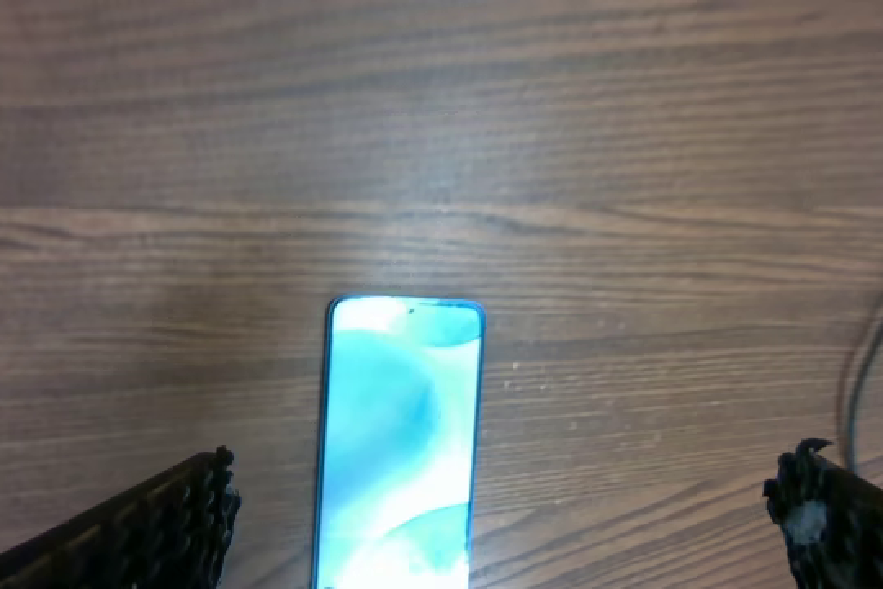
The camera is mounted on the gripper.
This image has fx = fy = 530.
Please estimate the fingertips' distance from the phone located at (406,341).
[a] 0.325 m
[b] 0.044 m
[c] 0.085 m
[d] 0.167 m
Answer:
d
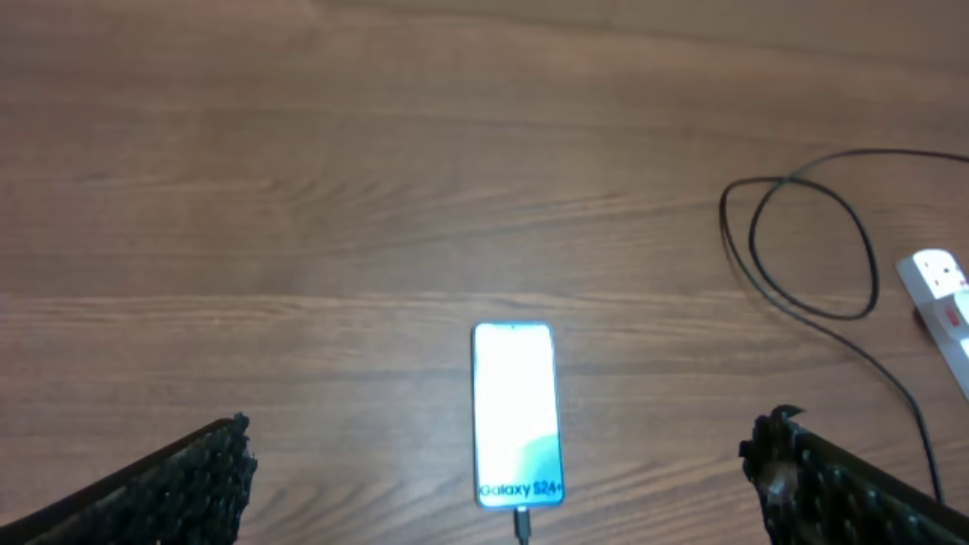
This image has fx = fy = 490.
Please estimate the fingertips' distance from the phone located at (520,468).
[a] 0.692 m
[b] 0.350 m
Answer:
b
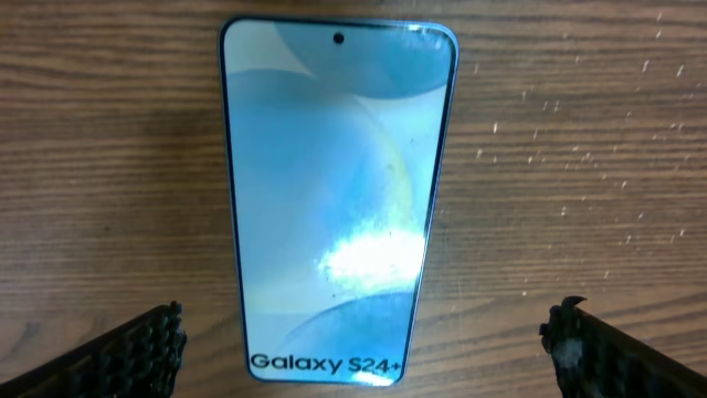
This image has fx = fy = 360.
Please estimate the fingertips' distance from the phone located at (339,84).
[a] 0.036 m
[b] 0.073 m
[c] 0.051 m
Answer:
b
